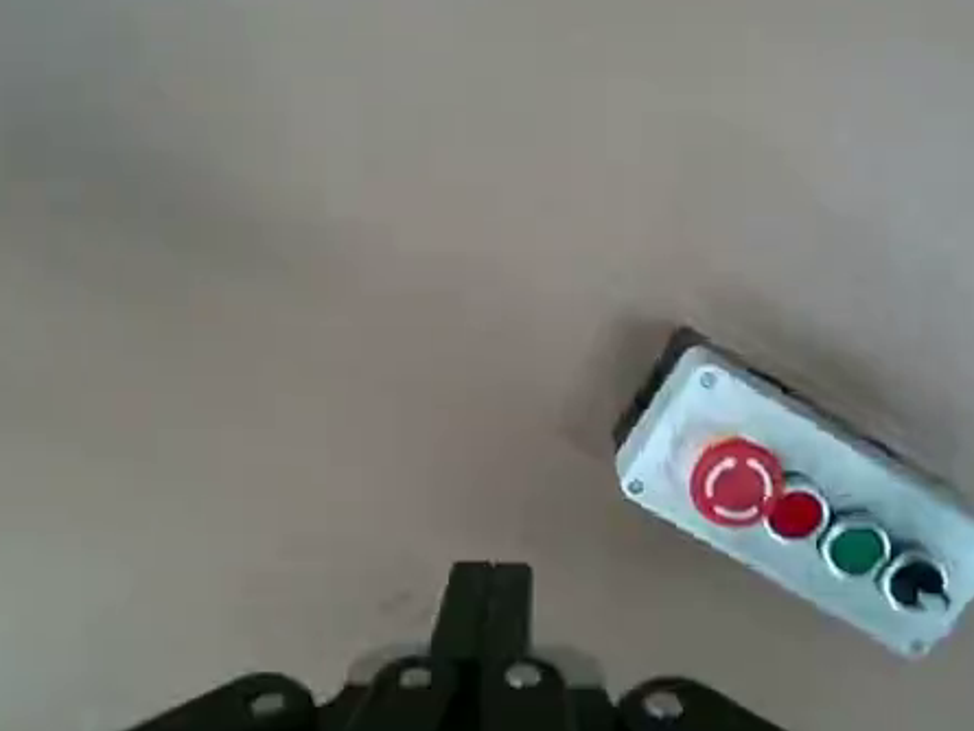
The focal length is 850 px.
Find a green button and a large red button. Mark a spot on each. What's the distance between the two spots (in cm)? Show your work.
Green button: at (854, 550), depth ≈ 36.0 cm
Large red button: at (738, 476), depth ≈ 34.9 cm
Difference across the image ≈ 6.2 cm
Depth difference = 36.0 - 34.9 = 1.1 cm
Straight-line distance = √(difference across the image² + depth difference²) = √(6.2² + 1.1²) = 6.3 cm
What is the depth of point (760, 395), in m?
0.358
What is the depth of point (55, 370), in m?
0.432
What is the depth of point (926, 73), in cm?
38.9
